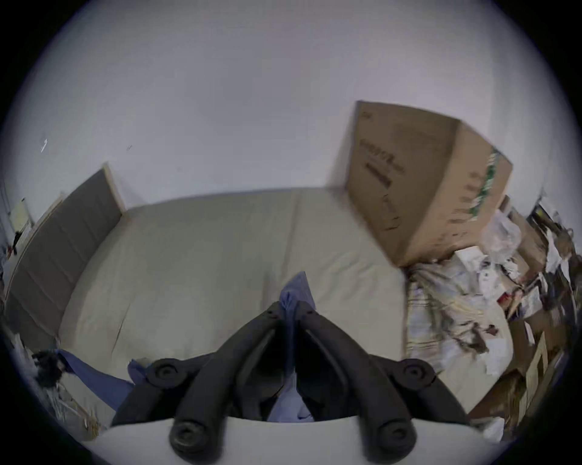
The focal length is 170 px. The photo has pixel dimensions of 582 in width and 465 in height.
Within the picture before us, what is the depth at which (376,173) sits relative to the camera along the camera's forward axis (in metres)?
0.63

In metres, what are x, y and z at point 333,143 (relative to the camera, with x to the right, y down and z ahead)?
(0.223, -0.465, 0.804)

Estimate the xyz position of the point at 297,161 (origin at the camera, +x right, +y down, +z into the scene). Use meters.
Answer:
(0.037, -0.377, 0.856)

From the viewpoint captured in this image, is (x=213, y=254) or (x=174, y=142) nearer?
(x=213, y=254)

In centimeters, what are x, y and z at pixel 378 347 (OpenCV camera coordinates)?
(21.7, 28.7, 33.1)

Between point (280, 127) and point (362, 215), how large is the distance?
1.873 feet

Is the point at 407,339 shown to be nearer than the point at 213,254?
Yes

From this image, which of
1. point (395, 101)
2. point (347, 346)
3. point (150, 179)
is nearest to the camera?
point (347, 346)

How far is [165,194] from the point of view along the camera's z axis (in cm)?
86.1

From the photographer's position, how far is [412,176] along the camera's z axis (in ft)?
1.38

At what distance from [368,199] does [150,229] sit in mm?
1051

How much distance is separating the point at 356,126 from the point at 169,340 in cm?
114.2

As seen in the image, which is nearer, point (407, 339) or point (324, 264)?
point (407, 339)

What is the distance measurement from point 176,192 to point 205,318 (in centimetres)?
81.5

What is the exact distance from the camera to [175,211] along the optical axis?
2.527 feet

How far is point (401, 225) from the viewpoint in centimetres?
49.5

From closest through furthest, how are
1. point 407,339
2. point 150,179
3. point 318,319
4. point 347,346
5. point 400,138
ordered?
point 347,346
point 318,319
point 407,339
point 400,138
point 150,179

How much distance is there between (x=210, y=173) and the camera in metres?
0.83

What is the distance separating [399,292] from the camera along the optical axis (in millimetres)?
447

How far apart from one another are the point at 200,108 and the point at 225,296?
0.82m

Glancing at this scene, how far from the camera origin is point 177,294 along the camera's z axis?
1.415ft

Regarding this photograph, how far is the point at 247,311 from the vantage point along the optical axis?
413 millimetres

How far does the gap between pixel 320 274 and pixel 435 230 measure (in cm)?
39.9
